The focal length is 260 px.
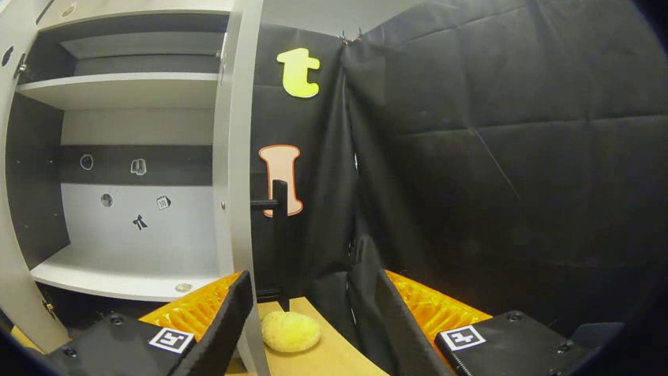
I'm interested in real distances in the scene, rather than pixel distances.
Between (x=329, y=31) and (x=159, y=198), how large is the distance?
1191 millimetres

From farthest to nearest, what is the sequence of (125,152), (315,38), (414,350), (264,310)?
(315,38), (264,310), (125,152), (414,350)

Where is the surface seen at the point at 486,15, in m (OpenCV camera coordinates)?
(0.524, -0.613, 0.527)

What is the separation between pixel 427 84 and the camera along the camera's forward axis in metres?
0.739

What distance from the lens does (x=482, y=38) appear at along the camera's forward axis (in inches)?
21.92

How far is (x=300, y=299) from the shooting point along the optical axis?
937mm

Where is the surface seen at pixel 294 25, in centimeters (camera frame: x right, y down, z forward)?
(-17.8, -90.8, 100.8)

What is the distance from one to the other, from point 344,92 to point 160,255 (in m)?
1.056

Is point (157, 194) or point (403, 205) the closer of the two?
point (157, 194)

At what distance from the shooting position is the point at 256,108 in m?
0.914

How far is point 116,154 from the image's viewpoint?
1.621ft

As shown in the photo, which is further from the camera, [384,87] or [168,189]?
[384,87]

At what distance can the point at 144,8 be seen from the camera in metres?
0.257

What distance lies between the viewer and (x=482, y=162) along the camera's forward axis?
0.596 meters

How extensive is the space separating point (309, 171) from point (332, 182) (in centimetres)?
11.6

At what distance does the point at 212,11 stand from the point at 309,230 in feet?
3.128

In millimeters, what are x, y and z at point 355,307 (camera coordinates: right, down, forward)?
(107, 613, 1030)

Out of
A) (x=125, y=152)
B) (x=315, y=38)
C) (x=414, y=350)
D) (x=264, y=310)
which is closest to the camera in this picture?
(x=414, y=350)

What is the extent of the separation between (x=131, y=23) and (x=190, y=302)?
1.917 feet

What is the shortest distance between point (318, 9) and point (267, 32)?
382mm

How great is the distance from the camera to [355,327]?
3.319ft

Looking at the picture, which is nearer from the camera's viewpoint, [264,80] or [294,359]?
[294,359]

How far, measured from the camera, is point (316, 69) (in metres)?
1.062
